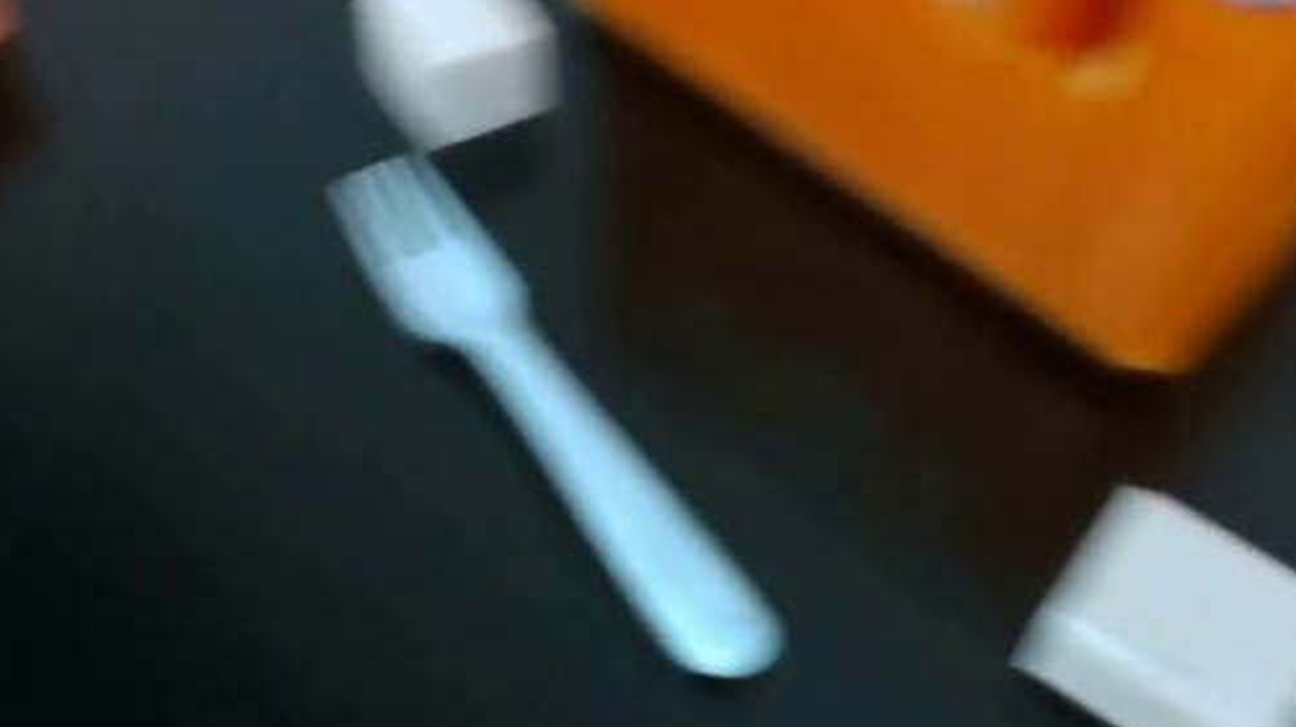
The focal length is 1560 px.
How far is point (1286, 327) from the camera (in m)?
0.417
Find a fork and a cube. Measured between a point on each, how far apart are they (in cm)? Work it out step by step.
Fork: pixel (446, 283), depth ≈ 39.8 cm
Cube: pixel (459, 53), depth ≈ 41.0 cm
Difference across the image ≈ 6.2 cm
Depth difference = 41.0 − 39.8 = 1.2 cm
Straight-line distance = √(difference across the image² + depth difference²) = √(6.2² + 1.2²) = 6.3 cm
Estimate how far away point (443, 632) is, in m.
0.352
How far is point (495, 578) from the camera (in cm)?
36.0
